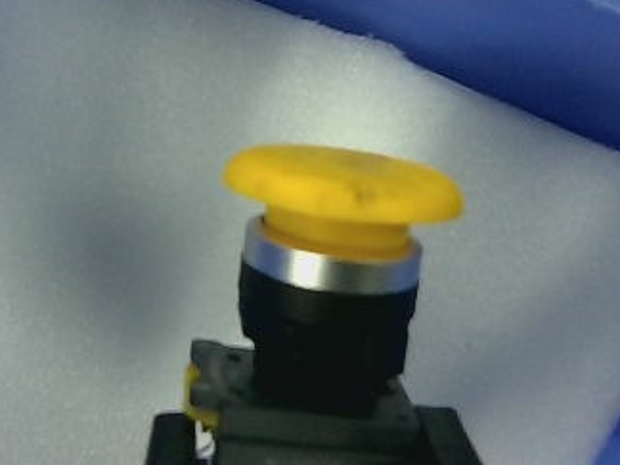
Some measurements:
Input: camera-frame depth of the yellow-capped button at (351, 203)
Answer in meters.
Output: 0.146
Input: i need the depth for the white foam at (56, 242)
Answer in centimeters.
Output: 19.1
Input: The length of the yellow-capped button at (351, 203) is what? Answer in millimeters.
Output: 39
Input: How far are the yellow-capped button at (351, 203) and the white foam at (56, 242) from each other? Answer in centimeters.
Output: 7.4
